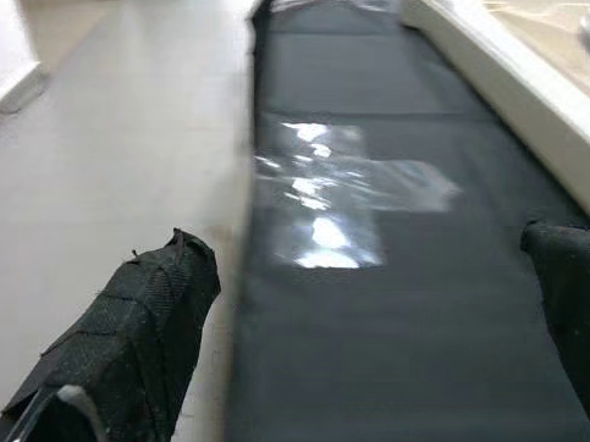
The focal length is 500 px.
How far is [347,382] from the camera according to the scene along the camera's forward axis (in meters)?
0.190

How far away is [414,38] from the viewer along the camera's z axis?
53.1cm

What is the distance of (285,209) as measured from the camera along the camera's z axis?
28.1cm

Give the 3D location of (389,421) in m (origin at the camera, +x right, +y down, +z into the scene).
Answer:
(0.034, 0.072, 0.177)

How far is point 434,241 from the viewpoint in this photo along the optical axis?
0.847 ft

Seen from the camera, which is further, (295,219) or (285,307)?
(295,219)

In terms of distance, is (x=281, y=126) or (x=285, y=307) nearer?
(x=285, y=307)

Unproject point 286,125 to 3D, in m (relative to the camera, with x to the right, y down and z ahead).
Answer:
(-0.006, -0.071, 0.368)

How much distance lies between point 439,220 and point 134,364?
22.8 cm

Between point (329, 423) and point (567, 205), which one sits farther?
point (567, 205)

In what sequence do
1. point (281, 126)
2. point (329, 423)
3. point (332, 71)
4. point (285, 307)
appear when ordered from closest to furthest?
point (329, 423) < point (285, 307) < point (281, 126) < point (332, 71)

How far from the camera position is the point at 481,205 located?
28.6cm

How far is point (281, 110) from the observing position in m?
0.388

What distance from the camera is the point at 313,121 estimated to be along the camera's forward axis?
0.371 metres

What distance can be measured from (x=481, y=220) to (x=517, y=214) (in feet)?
0.079

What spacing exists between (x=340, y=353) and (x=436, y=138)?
20.7 cm

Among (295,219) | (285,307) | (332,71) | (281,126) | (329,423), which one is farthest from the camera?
(332,71)

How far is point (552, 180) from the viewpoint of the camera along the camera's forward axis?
31.1cm

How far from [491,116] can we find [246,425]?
309 mm

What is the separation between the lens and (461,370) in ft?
0.634

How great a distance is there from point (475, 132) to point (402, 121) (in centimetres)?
5.6

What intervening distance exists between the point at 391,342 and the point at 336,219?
0.087 metres

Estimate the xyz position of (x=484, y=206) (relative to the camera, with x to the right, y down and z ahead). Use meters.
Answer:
(0.112, -0.008, 0.285)
